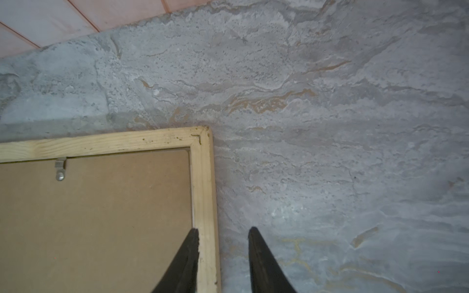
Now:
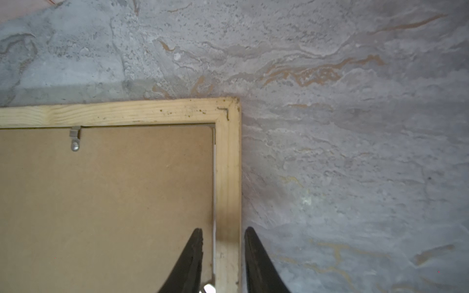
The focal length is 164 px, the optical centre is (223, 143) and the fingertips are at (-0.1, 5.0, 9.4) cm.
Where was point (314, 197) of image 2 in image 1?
[275, 201]
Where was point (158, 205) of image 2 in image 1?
[143, 223]
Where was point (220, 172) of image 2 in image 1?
[196, 188]
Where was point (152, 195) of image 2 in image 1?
[136, 215]
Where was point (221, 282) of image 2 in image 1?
[202, 284]
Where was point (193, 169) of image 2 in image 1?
[173, 187]
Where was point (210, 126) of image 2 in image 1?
[186, 150]
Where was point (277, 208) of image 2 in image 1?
[247, 214]
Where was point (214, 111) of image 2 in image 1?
[189, 137]
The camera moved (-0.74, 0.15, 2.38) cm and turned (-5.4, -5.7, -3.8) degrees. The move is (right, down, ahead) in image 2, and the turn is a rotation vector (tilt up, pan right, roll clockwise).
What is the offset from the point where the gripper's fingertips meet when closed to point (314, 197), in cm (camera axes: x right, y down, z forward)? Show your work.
Match in image 1: (275, 201)
Lens distortion: small
Without the rotation = (275, 201) rotated by (5.4, 5.7, 3.8) degrees = (288, 190)
Parallax in x = 288 - 314 = -26 px
Pixels from centre = 288 - 223 = 65 px
Depth = (focal length · move right - pixels from centre · move ahead) / parallax = (164 · (-0.74) - 65 · 2.38) / (-26) = (-121.36 - 154.7) / (-26) = -276.06 / (-26) = 10.6 cm
Right of the camera ≈ 5.9 cm
Down from the camera ≈ 3.3 cm
From the fingertips = (right, down, depth) - fingertips = (5.9, 3.3, 10.6) - (-0.1, 5.0, 9.4) = (6.0, -1.7, 1.2) cm
Between the fingers? no
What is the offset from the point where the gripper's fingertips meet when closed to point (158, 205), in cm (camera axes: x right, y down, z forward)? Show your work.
Match in image 1: (143, 223)
Lens distortion: small
Without the rotation = (143, 223) rotated by (5.4, 5.7, 3.8) degrees = (161, 197)
Parallax in y = 197 - 205 = -8 px, too small to triangulate
Depth by eye ≈ 12.3 cm
Right of the camera ≈ -4.8 cm
Down from the camera ≈ 4.3 cm
From the fingertips = (right, down, depth) - fingertips = (-4.8, 4.3, 12.3) - (-0.1, 5.0, 9.4) = (-4.7, -0.7, 2.9) cm
Between the fingers? no
